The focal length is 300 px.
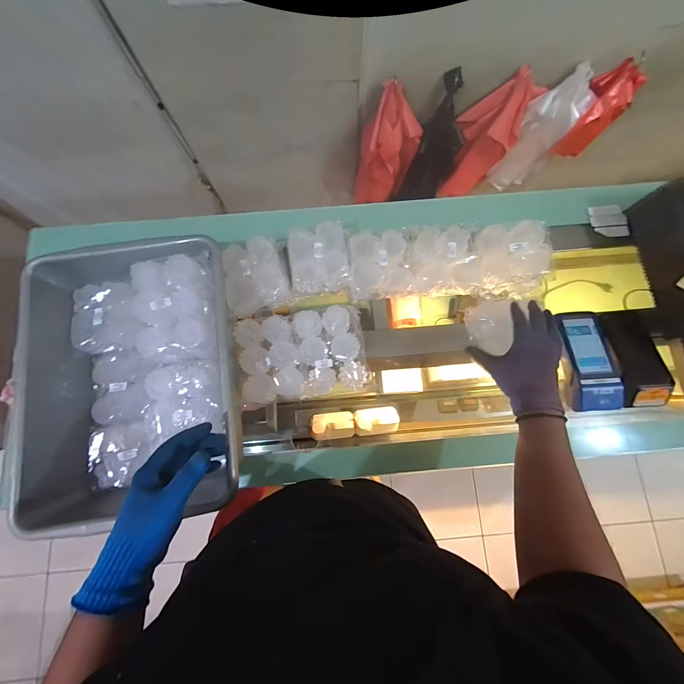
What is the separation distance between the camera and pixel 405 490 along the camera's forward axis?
4.810ft

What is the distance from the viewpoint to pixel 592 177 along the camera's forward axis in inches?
61.64

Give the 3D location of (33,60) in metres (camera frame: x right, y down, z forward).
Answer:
(-0.757, -0.689, 0.733)

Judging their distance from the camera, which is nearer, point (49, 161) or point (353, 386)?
point (353, 386)

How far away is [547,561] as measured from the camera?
38.9cm

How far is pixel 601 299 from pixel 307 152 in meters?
1.153

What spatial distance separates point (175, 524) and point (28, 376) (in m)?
0.387

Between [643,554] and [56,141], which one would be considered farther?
[643,554]

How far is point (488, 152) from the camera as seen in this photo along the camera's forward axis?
103.2 cm

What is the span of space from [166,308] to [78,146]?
0.894 meters

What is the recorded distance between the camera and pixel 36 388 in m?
0.496

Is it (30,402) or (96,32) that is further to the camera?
(96,32)

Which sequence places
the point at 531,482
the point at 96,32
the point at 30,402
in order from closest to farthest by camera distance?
the point at 531,482 < the point at 30,402 < the point at 96,32

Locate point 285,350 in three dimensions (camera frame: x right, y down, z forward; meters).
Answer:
(-0.111, 0.016, 0.593)

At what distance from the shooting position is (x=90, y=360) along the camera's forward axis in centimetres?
58.2

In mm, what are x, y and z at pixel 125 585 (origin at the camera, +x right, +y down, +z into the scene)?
(-222, 250, 307)

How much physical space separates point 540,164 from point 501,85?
1.245 ft

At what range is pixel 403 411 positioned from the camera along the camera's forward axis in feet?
4.509

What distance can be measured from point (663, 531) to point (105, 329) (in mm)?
2173

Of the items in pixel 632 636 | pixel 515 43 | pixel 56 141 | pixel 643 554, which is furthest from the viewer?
pixel 643 554

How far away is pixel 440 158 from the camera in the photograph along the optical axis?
104.1cm

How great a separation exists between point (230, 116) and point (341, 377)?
2.923 feet

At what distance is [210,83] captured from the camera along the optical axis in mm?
822
